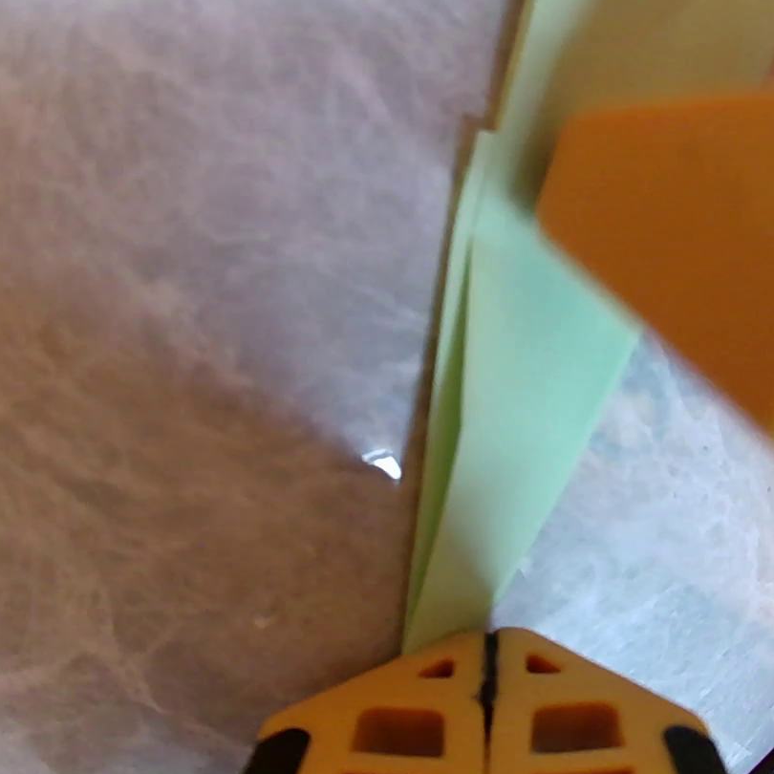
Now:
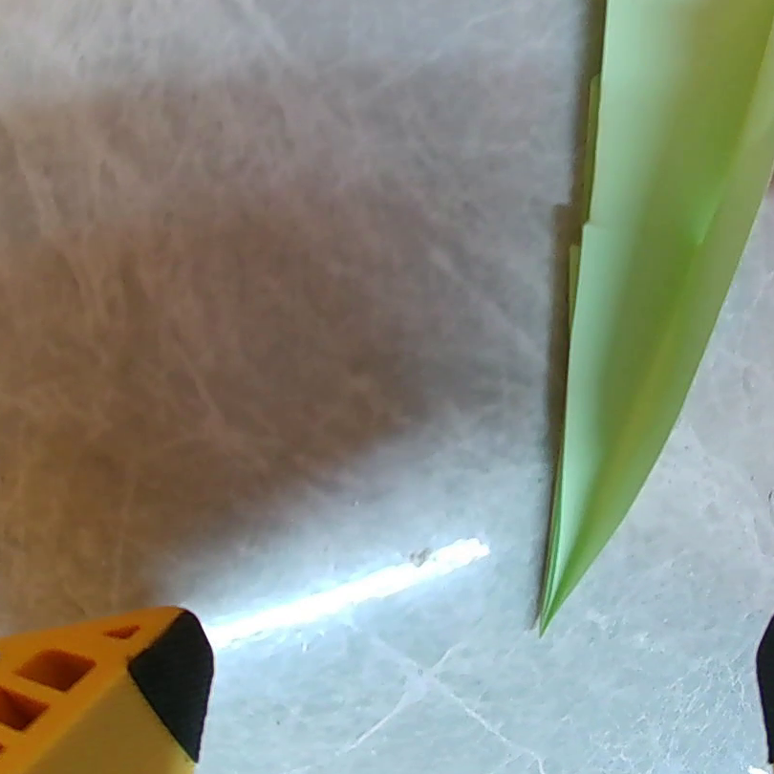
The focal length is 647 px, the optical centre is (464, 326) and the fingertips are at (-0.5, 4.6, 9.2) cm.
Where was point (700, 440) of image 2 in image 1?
[723, 442]
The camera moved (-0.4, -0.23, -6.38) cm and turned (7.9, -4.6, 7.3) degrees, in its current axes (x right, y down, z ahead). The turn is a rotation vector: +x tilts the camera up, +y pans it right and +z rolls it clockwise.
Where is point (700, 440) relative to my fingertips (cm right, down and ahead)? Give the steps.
In image 1: (723, 442)
Lens distortion: small
Corrected for the turn = (723, 442) rotated by (-7.9, 4.6, -7.3) degrees = (815, 503)
Parallax in x = 815 - 700 = 115 px
Pixels from centre = 815 - 464 = 351 px
Depth = (focal length * move right - pixels from centre * move ahead) / parallax = (647 * (-0.4) - 351 * (-6.38)) / 115 = (-258.8 - (-2239.38)) / 115 = 1980.58 / 115 = 17.2 cm
Right of the camera: about 6.7 cm
Down from the camera: about 3.3 cm
Offset = (right, down, depth) - fingertips = (6.7, 3.3, 17.2) - (-0.5, 4.6, 9.2) = (7.2, -1.3, 8.0) cm
Between the fingers? no
